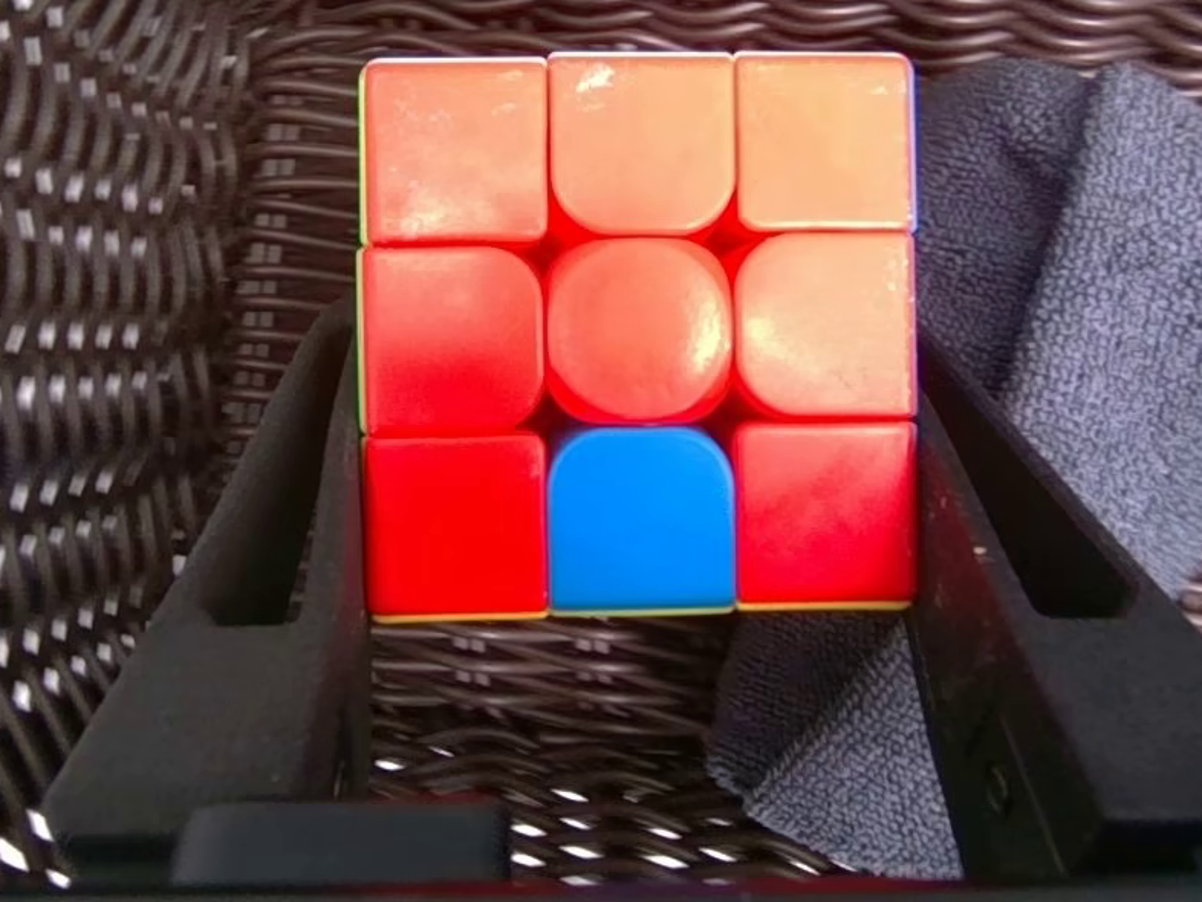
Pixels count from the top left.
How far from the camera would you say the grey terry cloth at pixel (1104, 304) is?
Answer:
About 13.5 centimeters.
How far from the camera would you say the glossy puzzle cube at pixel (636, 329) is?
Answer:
About 10.5 centimeters.
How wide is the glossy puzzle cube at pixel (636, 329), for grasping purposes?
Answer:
Just about 6.0 centimeters.
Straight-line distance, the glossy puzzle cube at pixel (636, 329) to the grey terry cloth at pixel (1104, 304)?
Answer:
Estimated: 7.4 centimeters.
